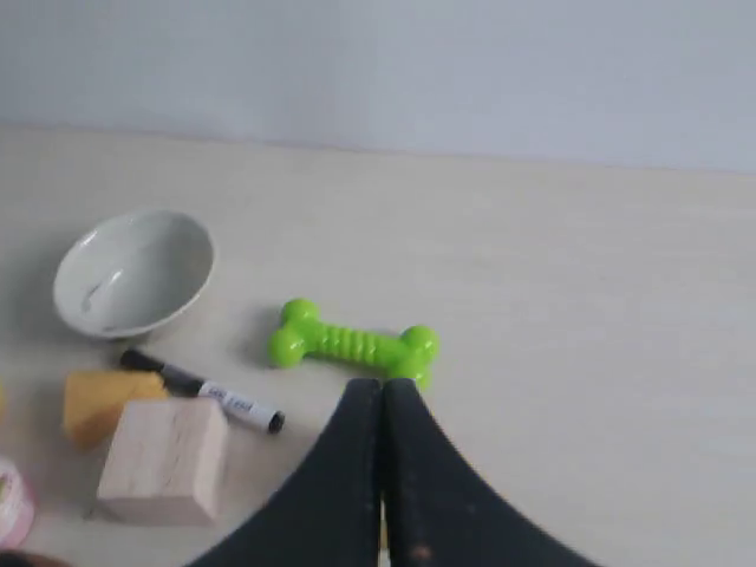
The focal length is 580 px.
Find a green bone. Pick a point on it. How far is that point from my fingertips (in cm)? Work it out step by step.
Where the fingertips would meet: pixel (384, 422), depth ≈ 12.0 cm
Green bone: pixel (352, 343), depth ≈ 45.9 cm
Forward = object depth - fingertip depth = 45.9 - 12.0 = 33.9 cm
Right of the fingertips ≈ -2.1 cm
Down from the fingertips ≈ 3.3 cm
Straight-line distance = sqrt(forward^2 + right^2 + down^2) = sqrt(33.9^2 + (-2.1)^2 + 3.3^2) = 34.1 cm
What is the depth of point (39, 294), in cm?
52.9
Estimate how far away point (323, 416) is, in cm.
44.7
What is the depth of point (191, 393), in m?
0.452
